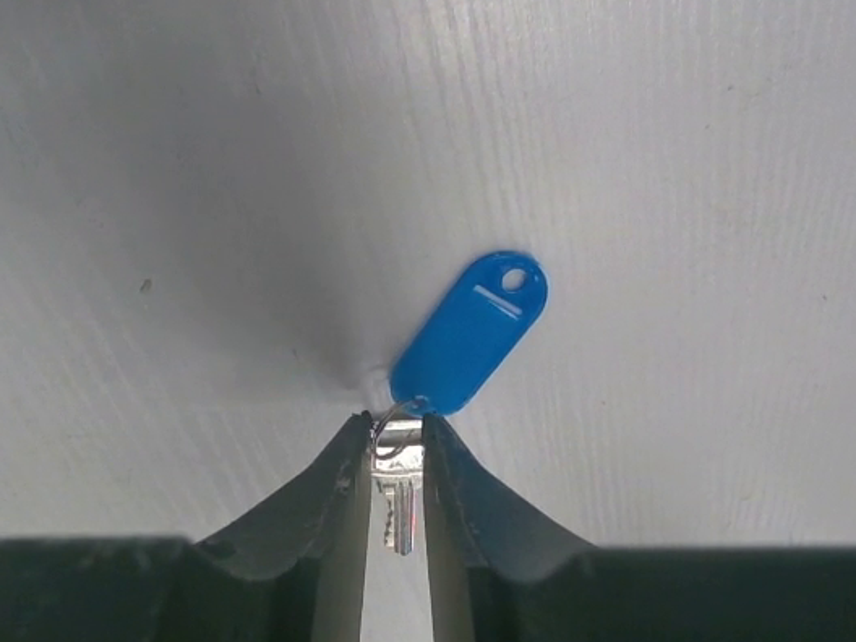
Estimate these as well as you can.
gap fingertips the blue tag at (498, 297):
39 mm
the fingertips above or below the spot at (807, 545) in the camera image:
above
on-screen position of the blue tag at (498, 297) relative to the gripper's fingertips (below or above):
above
